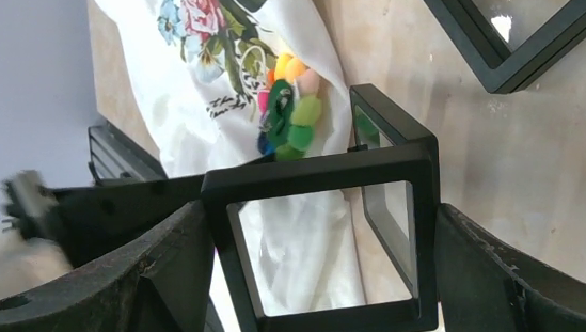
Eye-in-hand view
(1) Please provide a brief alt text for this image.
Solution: A black-framed case with clear panels is seen near a gripper, above a floral-printed white cloth on a pale surface.
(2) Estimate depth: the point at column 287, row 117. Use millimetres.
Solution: 265 millimeters.
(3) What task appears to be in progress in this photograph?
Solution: Handling a black-framed clear case
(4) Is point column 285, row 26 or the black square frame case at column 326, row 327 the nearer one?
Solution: The black square frame case at column 326, row 327.
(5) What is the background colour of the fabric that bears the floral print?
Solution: White
